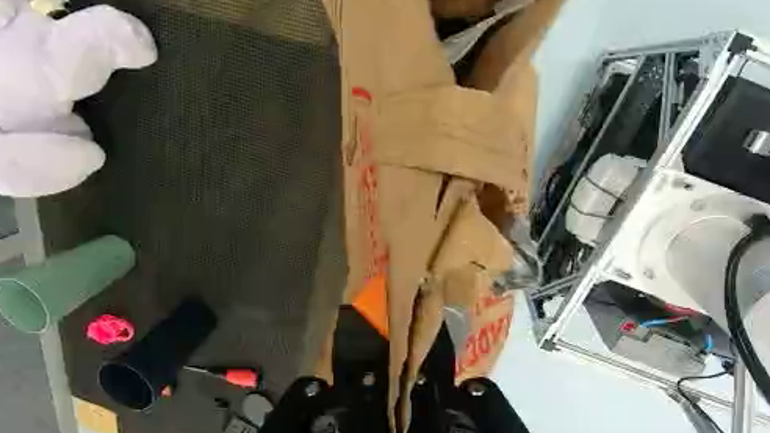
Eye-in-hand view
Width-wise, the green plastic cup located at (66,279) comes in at 8 cm.
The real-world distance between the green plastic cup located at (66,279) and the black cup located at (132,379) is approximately 17 cm.
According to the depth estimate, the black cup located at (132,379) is 55 cm from the camera.
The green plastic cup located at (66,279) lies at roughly 52 cm from the camera.
